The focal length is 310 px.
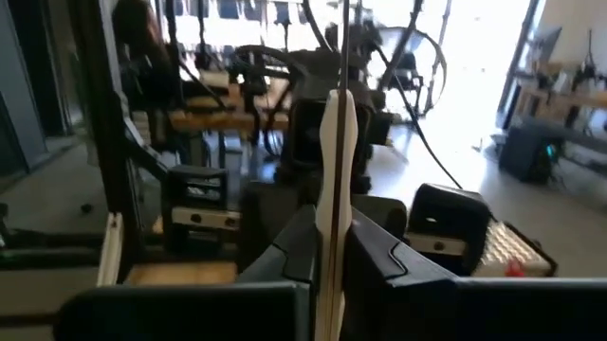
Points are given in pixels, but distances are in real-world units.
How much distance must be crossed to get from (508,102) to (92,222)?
4.294m

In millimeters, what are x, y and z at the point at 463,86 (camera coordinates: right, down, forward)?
(2075, -1057, 3974)

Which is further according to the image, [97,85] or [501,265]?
[501,265]

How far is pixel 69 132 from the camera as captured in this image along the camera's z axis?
3.310 metres

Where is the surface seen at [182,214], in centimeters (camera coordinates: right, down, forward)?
(-6.9, 2.6, 17.7)

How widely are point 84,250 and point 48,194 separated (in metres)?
2.346

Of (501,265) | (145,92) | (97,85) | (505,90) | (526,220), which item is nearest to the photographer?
(97,85)

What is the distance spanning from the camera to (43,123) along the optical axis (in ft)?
10.054

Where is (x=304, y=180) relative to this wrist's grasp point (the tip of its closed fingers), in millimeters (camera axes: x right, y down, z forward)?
(-9, -11, 77)

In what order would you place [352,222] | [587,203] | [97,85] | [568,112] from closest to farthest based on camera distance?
[352,222]
[97,85]
[587,203]
[568,112]

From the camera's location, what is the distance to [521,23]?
350.0 centimetres

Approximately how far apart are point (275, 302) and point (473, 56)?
4.553m

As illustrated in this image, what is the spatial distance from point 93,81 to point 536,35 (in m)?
4.346

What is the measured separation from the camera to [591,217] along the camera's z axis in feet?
8.113

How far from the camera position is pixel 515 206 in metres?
2.577

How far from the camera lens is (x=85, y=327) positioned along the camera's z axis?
36 millimetres

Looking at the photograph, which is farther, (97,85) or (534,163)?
(534,163)

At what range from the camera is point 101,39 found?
15.81 inches

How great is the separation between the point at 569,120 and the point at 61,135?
5.090m

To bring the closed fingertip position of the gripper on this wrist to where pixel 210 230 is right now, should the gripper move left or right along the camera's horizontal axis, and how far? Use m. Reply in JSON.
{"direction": "left", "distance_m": 0.068}

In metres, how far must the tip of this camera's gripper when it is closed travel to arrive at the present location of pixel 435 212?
0.096

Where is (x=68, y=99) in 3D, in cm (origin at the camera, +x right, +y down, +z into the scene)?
(-249.2, -73.2, 327.4)

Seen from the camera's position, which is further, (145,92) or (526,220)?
(526,220)

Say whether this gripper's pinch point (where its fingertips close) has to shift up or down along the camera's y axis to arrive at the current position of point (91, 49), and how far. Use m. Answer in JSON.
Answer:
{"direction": "up", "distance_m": 0.174}

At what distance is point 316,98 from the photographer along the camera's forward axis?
0.177 metres

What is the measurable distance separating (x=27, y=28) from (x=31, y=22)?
8.1cm

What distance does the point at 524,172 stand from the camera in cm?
297.5
